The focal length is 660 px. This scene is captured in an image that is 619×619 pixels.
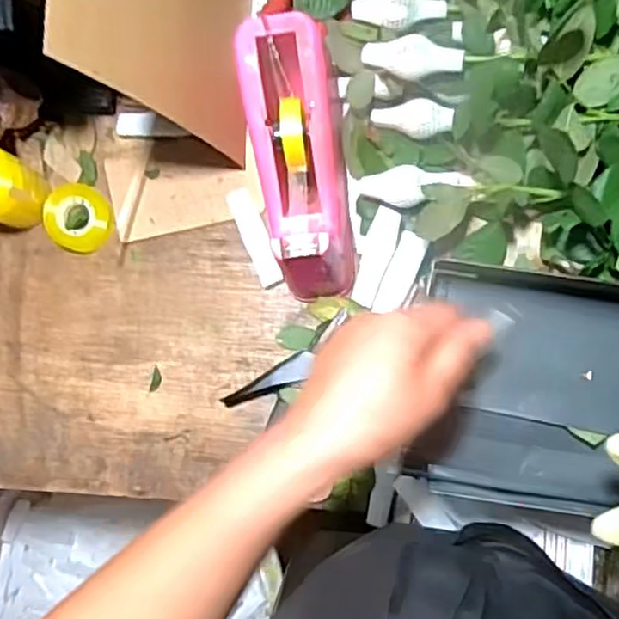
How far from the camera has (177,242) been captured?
0.648 m

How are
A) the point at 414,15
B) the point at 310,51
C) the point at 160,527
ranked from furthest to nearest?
the point at 414,15 → the point at 310,51 → the point at 160,527

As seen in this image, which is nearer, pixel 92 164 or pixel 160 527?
pixel 160 527

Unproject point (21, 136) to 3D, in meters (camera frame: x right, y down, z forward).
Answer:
(-0.261, -0.151, 0.676)

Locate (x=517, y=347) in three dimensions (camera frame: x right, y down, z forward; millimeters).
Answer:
(144, 28, 448)

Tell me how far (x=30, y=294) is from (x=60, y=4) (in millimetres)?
282

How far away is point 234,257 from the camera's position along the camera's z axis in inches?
25.19

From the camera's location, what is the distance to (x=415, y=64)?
22.90 inches

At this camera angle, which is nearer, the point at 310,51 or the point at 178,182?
the point at 310,51

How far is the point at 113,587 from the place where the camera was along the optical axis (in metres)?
0.351

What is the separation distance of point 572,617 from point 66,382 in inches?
19.31

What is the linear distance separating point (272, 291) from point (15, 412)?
27.3 centimetres

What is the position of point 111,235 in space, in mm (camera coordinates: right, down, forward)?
(-180, -61, 655)

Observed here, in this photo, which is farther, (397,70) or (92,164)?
(92,164)

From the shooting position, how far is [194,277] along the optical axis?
2.106 feet

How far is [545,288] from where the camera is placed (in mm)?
453

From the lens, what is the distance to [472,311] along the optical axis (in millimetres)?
453

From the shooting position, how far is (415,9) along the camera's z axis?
622 mm

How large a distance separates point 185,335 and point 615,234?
38.2 centimetres

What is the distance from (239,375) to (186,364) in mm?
50

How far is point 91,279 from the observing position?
2.152ft

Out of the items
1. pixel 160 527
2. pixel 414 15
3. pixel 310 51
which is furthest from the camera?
pixel 414 15

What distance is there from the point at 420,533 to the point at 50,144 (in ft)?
1.608
